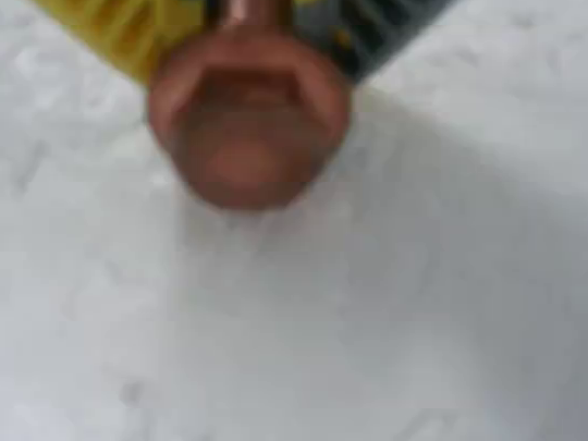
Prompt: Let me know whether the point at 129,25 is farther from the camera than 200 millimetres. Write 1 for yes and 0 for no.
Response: 0

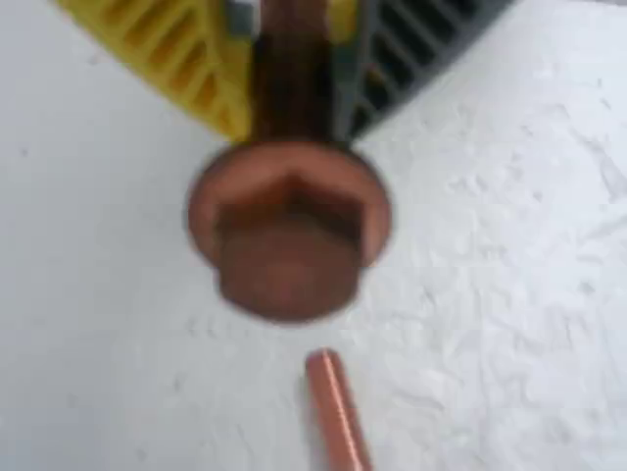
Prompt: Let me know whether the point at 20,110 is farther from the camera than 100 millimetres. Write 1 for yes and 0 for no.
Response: 1

